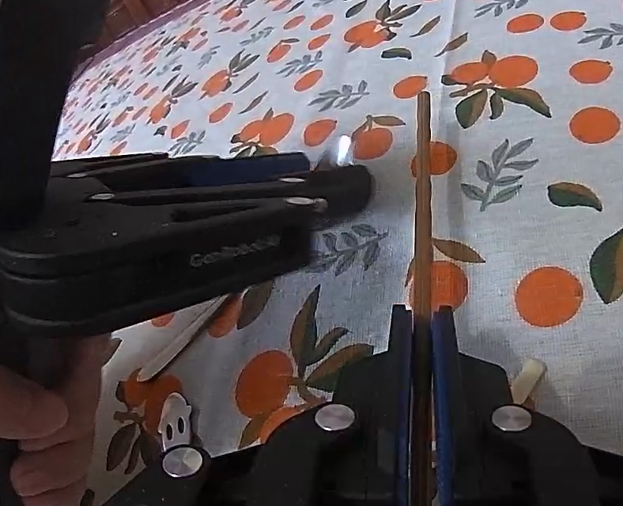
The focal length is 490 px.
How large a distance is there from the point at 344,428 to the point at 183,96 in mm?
374

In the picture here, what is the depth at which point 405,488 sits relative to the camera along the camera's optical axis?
0.236ft

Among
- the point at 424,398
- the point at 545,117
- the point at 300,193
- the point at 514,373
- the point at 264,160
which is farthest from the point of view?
the point at 264,160

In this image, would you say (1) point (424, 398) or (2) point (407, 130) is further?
(2) point (407, 130)

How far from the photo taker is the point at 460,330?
14.6 cm

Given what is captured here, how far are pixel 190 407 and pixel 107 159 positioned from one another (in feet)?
0.346

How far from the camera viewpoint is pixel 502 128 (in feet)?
0.611

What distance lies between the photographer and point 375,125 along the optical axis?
23.1cm

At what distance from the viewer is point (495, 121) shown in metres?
0.191

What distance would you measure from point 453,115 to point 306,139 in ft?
0.270

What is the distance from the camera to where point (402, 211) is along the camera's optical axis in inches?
7.40

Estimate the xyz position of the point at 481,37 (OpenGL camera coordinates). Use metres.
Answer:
(0.089, 0.117, -0.233)

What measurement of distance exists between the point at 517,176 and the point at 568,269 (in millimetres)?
47

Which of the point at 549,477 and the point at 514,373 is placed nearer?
the point at 549,477

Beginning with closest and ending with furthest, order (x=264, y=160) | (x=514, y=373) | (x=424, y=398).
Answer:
(x=424, y=398) < (x=514, y=373) < (x=264, y=160)

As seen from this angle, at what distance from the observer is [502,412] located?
79 mm

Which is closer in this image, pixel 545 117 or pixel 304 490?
pixel 304 490

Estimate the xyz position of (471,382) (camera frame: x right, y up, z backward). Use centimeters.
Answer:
(3.1, -2.7, -9.2)

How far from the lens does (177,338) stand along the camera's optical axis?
0.708 ft

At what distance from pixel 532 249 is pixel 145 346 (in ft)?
0.586

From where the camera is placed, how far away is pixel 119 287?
104mm

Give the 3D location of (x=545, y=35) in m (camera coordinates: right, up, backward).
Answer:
(0.115, 0.111, -0.208)

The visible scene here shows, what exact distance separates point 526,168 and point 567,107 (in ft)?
0.120
